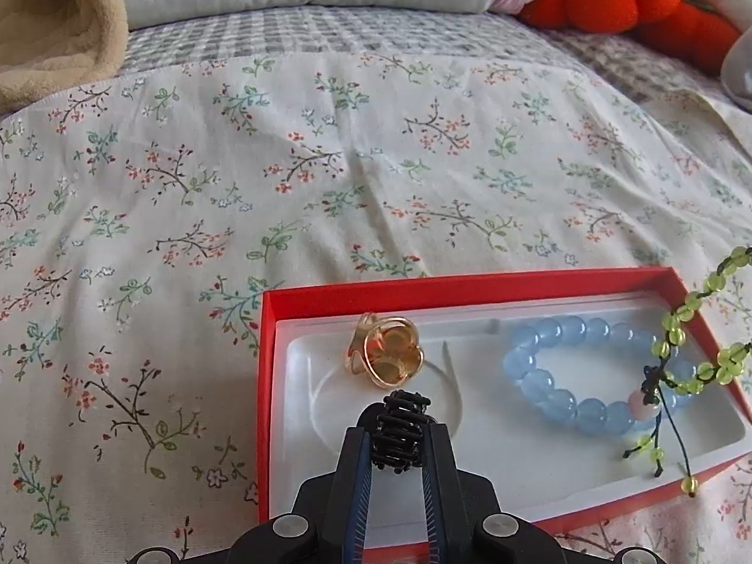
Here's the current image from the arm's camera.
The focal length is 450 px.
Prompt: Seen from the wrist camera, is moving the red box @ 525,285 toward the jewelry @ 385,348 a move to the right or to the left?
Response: Left

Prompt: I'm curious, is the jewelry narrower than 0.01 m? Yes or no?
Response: No

